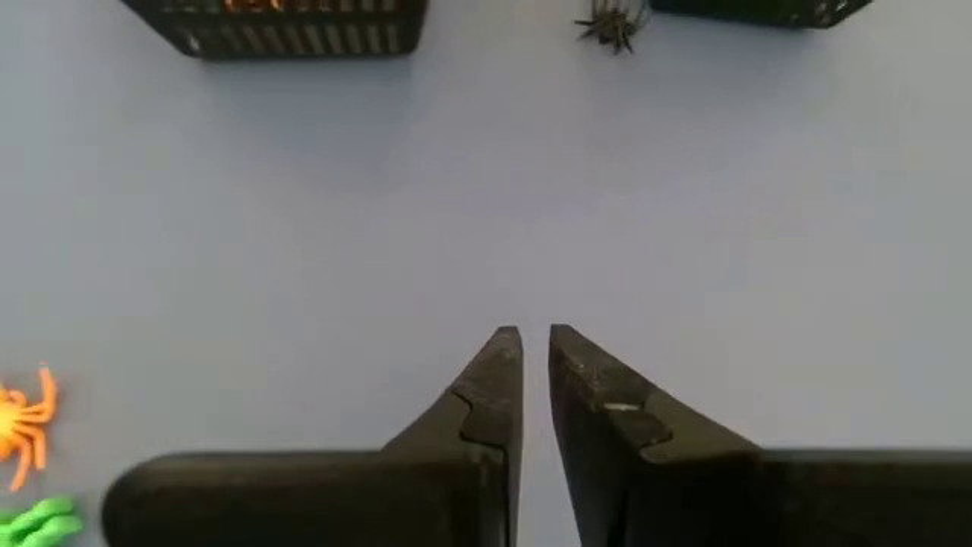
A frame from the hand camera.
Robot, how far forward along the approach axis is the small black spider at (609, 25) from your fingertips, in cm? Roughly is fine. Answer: approx. 14 cm
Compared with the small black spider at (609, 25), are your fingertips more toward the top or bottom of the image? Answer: bottom
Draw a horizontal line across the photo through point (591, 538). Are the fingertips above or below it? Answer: above
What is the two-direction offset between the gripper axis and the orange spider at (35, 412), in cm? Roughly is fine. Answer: 14 cm left, 3 cm down
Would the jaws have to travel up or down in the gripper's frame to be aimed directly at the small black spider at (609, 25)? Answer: up
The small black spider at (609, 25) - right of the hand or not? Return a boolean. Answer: true
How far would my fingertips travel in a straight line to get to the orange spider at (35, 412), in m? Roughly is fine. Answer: approx. 0.15 m
